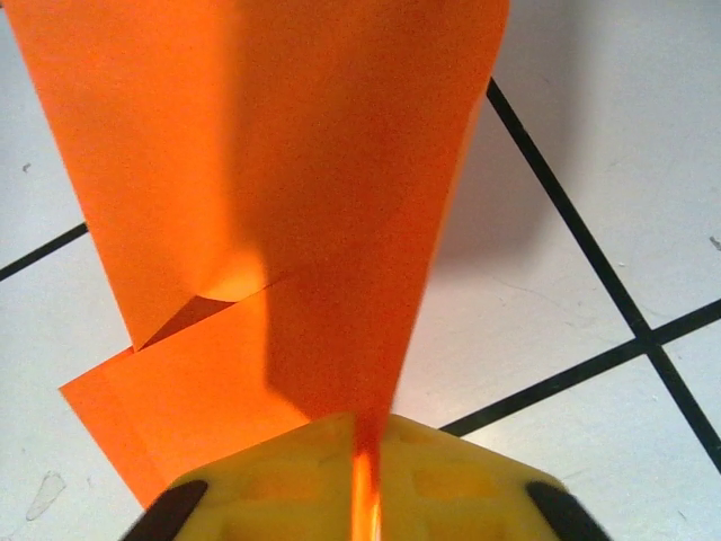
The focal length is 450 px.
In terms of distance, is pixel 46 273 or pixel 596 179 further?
pixel 46 273

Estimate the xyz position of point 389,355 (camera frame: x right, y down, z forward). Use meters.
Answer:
(0.008, 0.021, 0.114)

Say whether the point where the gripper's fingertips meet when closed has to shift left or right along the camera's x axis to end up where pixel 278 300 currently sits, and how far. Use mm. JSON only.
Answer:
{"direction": "left", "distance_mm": 23}

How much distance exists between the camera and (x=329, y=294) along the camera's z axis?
0.386 ft

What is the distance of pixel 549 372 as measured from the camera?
0.106m

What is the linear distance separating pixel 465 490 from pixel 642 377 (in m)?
0.057

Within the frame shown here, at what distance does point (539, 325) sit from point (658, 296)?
0.028m

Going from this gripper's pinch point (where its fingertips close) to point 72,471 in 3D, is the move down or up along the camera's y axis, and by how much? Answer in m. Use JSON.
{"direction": "down", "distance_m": 0.023}

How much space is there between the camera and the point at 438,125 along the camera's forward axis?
0.118m

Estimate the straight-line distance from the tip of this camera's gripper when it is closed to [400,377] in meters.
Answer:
0.023

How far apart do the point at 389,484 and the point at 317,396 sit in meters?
0.055

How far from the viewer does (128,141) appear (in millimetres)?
133

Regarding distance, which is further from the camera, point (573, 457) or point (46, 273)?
point (46, 273)

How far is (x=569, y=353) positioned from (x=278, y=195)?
0.084 m

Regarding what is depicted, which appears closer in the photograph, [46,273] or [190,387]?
[190,387]

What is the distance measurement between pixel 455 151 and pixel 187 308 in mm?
85

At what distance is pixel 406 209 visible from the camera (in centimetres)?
11.8

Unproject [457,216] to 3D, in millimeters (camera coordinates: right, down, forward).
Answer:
(26, -15, 117)

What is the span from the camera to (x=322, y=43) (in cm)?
12.0

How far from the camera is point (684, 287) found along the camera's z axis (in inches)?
4.06

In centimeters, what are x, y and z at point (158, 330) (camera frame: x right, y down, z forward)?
(-5.7, 1.6, 12.6)

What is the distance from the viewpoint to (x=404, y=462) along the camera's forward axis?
7.0 cm

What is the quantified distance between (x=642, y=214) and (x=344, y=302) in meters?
0.077

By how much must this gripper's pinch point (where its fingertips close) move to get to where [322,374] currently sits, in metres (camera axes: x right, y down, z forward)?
(-0.011, -0.008, 0.022)

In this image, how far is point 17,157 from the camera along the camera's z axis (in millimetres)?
151

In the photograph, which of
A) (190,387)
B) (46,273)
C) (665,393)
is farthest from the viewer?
(46,273)

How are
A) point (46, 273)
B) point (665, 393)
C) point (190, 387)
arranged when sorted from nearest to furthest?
point (665, 393)
point (190, 387)
point (46, 273)
